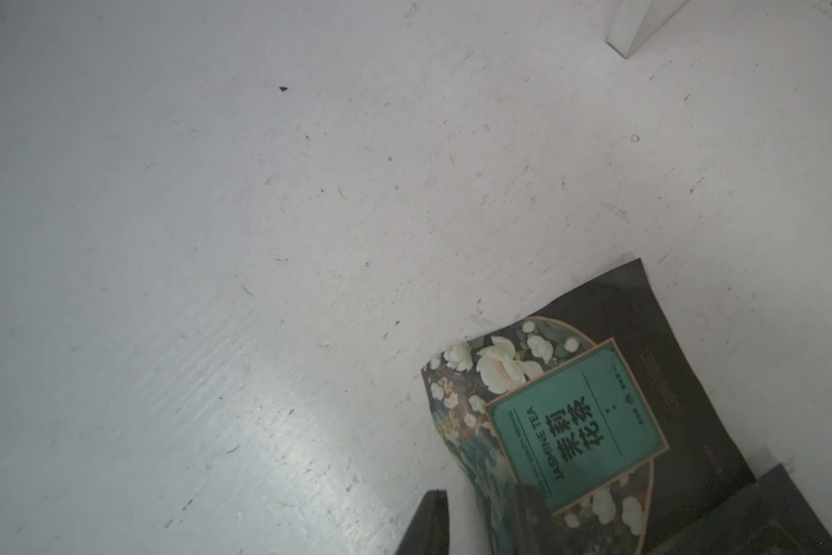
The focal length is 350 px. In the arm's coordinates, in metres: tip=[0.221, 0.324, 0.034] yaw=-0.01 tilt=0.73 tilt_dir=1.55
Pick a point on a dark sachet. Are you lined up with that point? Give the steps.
Dark sachet: at (758, 549)
Spot straight below the gripper: (459, 484)
Gap right in the picture ≈ 0.092 m
Gap up in the picture ≈ -0.017 m
Picture right, in the arm's axes = (cos(yaw), sin(yaw)) = (cos(-0.01), sin(-0.01)) = (1.000, -0.010)
Picture up, in the arm's axes = (-sin(yaw), cos(yaw)) = (0.010, 1.000)
Move = gap right · picture right + gap up · picture up = 0.092 · (1.000, -0.010) + (-0.017) · (0.010, 1.000) = (0.092, -0.018) m
Target = tip + move = (0.221, 0.324) + (0.092, -0.018) = (0.313, 0.306) m
Distance to move = √(0.092² + (-0.018)²) = 0.094 m
Lined up (within 0.02 m)? 0.094 ≥ 0.02, so no
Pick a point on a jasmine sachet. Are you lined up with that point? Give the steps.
Jasmine sachet: at (578, 422)
Spot straight below the gripper: (459, 484)
Gap right in the picture ≈ 0.039 m
Gap up in the picture ≈ 0.018 m
Picture right, in the arm's axes = (cos(yaw), sin(yaw)) = (cos(-0.01), sin(-0.01)) = (1.000, -0.010)
Picture up, in the arm's axes = (-sin(yaw), cos(yaw)) = (0.010, 1.000)
Move = gap right · picture right + gap up · picture up = 0.039 · (1.000, -0.010) + 0.018 · (0.010, 1.000) = (0.039, 0.018) m
Target = tip + move = (0.221, 0.324) + (0.039, 0.018) = (0.260, 0.342) m
Distance to move = √(0.039² + 0.018²) = 0.043 m
Lined up (within 0.02 m)? 0.043 ≥ 0.02, so no
